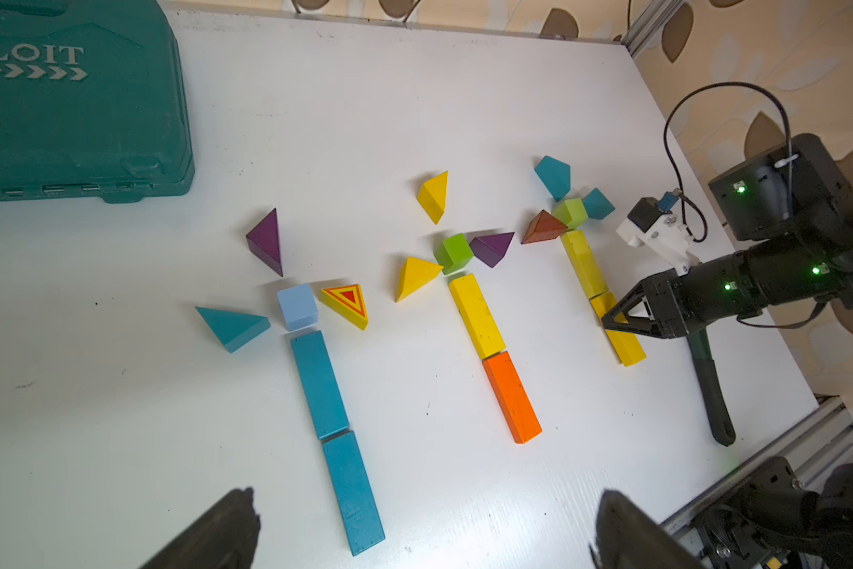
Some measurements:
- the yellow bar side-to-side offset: Right by 5.6 cm
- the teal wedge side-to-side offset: Left by 16.4 cm
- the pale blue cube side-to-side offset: Left by 11.8 cm
